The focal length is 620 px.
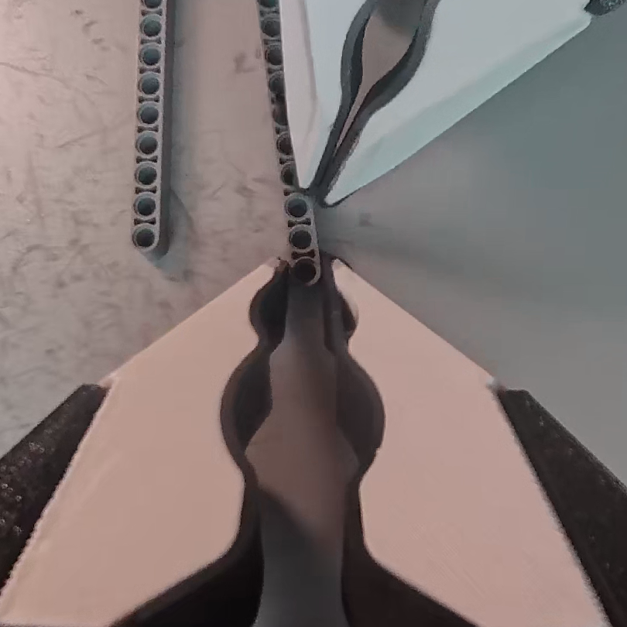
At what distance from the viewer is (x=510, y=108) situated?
6.32 inches

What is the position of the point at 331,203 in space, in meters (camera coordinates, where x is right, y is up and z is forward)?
(0.004, 0.026, 0.148)

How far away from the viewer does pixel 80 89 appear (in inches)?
6.68

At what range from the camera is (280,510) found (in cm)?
14.5

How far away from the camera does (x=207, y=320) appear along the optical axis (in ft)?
0.370

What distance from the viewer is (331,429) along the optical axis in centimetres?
14.8

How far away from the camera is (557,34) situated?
4.36 inches

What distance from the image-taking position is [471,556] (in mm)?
70

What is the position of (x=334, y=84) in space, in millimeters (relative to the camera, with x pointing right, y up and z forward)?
(4, 44, 123)

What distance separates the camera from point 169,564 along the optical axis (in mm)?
69

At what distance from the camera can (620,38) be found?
16.2 cm

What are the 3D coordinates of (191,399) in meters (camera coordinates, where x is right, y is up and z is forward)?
(-0.019, -0.013, 0.094)
